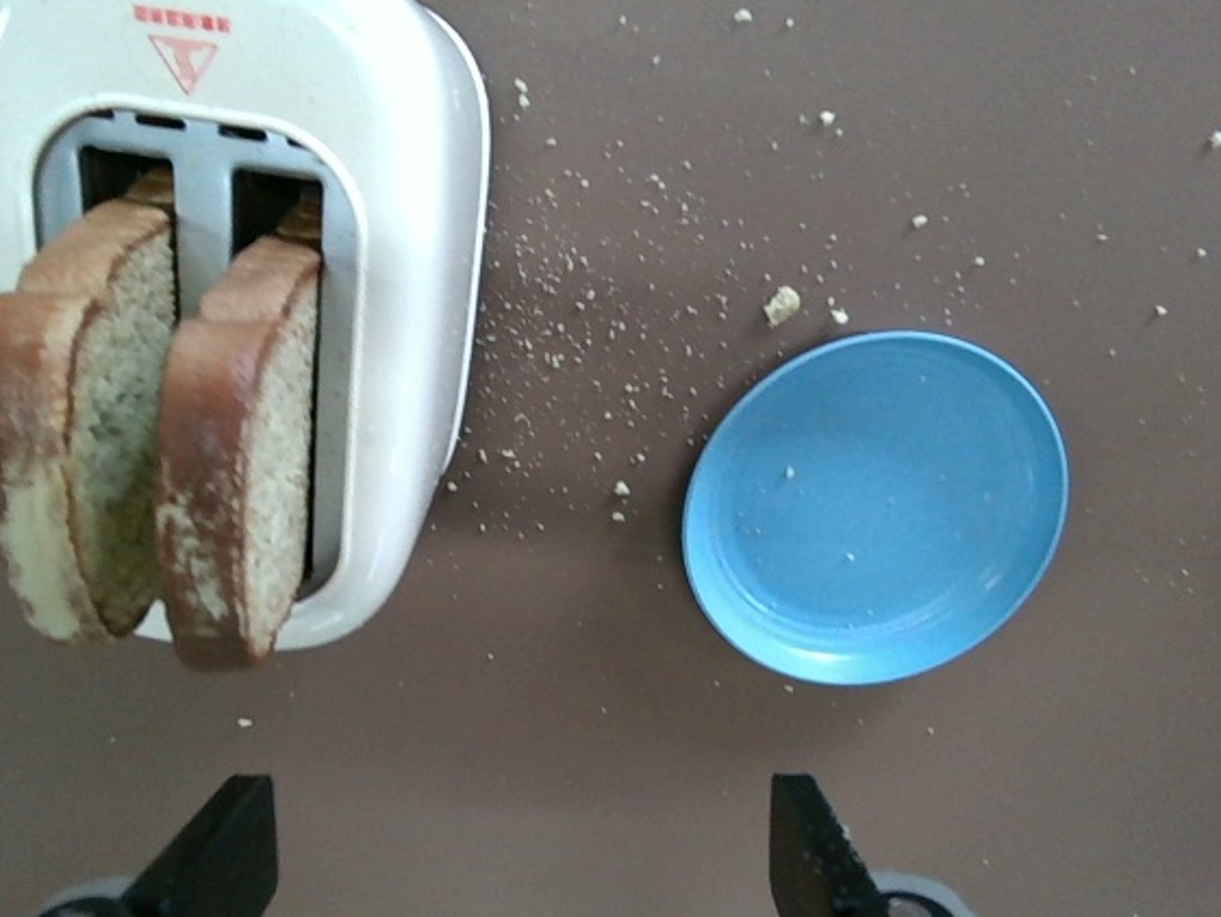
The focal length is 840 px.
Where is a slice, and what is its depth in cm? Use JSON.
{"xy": [240, 368], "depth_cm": 18.6}
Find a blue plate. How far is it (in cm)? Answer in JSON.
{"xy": [878, 498], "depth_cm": 44.4}
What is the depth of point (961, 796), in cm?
53.2
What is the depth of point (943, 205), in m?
0.394
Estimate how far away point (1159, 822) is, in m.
0.546
